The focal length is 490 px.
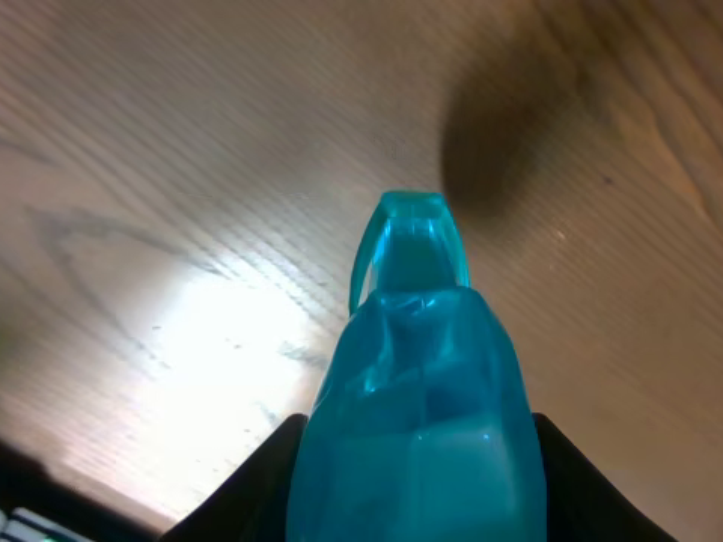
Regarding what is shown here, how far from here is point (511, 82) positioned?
0.731 ft

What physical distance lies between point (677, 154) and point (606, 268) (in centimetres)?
6.6

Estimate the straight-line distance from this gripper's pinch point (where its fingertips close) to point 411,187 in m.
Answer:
0.170

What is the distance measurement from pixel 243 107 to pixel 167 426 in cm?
20.3

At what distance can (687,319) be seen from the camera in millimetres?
255

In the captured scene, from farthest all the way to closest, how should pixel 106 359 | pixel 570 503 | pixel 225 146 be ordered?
pixel 106 359
pixel 225 146
pixel 570 503

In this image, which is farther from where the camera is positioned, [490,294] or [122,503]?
[122,503]

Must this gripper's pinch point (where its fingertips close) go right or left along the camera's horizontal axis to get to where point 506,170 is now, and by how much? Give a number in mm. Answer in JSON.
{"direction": "right", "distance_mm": 64}

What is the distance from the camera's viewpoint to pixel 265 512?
8.0 cm

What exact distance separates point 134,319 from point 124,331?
0.037 ft

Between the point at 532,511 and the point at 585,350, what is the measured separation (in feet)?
0.726

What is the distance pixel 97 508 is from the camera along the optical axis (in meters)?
0.351

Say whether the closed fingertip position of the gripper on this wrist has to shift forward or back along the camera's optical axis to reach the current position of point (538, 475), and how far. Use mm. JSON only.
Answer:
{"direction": "back", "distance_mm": 17}

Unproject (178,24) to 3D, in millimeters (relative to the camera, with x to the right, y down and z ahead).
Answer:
(-83, -113, 232)

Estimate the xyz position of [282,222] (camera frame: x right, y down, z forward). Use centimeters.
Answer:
(-4.0, -2.6, 26.1)

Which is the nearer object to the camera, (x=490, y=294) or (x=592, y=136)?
(x=592, y=136)

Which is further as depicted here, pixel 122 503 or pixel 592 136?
pixel 122 503

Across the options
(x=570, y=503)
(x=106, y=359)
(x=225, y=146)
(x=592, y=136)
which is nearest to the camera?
(x=570, y=503)

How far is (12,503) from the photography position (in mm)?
334

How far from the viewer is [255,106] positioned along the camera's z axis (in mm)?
241

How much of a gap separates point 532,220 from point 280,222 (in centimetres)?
13.1

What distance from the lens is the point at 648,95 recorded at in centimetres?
21.7

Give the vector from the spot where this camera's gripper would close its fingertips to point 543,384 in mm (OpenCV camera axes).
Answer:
(99, 33, 185)

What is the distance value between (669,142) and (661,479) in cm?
21.6

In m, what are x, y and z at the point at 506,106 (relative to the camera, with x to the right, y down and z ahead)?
(0.069, -0.079, 0.227)

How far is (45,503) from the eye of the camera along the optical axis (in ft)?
1.137

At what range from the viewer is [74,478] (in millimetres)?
343
